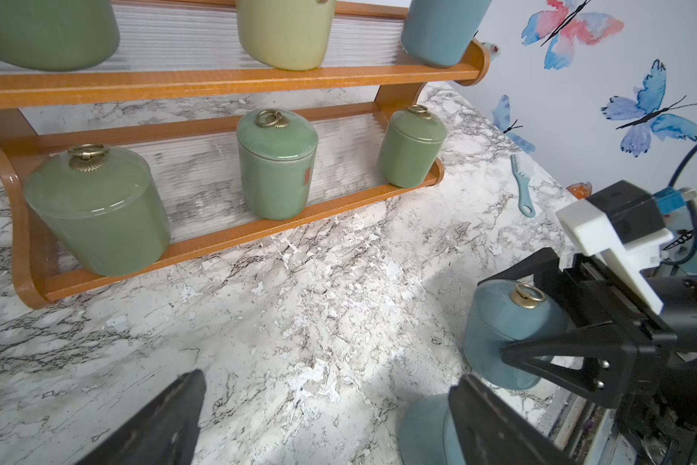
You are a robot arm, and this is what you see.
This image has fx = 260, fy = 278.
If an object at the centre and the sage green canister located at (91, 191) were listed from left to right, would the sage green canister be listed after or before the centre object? before
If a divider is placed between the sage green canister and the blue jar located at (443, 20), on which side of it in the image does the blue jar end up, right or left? right
